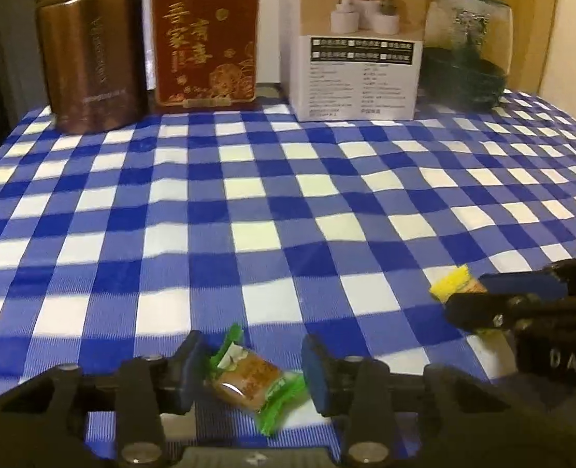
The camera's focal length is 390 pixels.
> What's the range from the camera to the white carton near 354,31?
about 33.7 centimeters
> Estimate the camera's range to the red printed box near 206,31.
about 33.7 centimeters
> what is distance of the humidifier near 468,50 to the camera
about 40.6 centimeters
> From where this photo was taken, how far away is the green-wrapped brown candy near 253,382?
about 14.3 centimeters
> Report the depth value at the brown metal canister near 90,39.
about 29.4 centimeters
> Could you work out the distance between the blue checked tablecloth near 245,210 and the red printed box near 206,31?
about 20.7 centimeters
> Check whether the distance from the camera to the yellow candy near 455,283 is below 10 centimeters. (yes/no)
no
